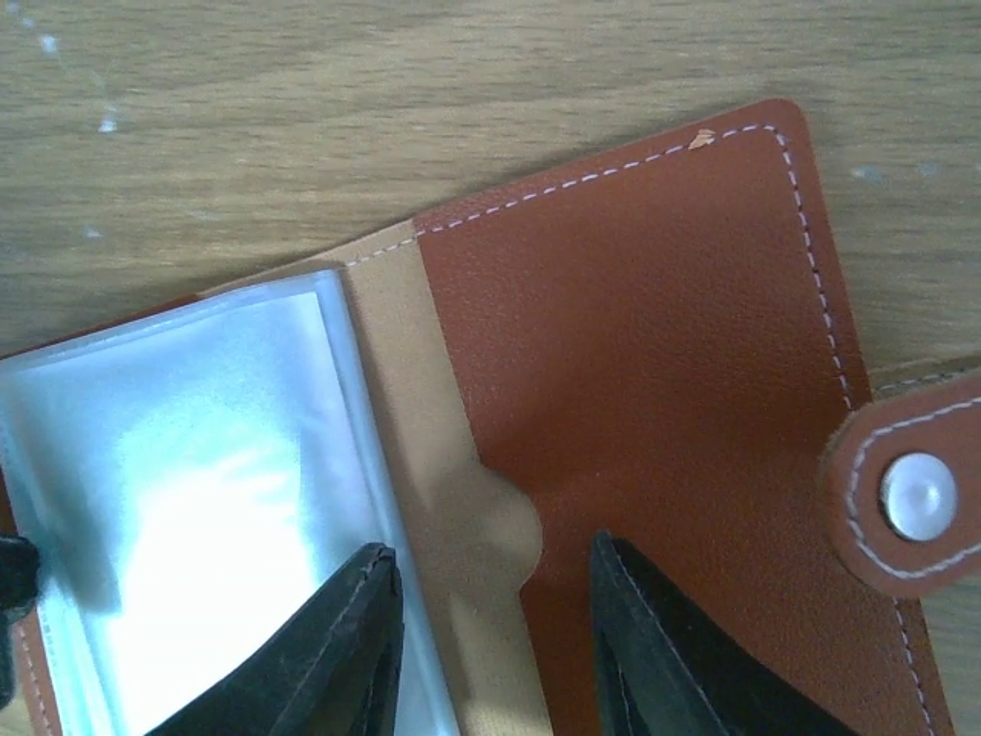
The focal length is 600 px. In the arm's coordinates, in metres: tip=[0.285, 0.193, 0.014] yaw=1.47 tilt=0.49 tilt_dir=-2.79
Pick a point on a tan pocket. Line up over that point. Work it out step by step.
Tan pocket: pixel (460, 506)
Going straight down, the gripper lands at: (504, 563)
Offset right in the picture ≈ -0.008 m
Offset up in the picture ≈ 0.010 m
Picture right, in the arm's axes = (cos(yaw), sin(yaw)) = (cos(1.47), sin(1.47)) = (0.101, 0.995)
Picture up, in the arm's axes = (-sin(yaw), cos(yaw)) = (-0.995, 0.101)
Move = offset right * picture right + offset up * picture up = -0.008 * (0.101, 0.995) + 0.010 * (-0.995, 0.101) = (-0.011, -0.007) m
Target = tip + move = (0.285, 0.193) + (-0.011, -0.007) = (0.274, 0.186) m
Distance to move = sqrt((-0.011)^2 + (-0.007)^2) = 0.013 m
Lined up before moving (within 0.02 m)? 0.013 < 0.02, so yes
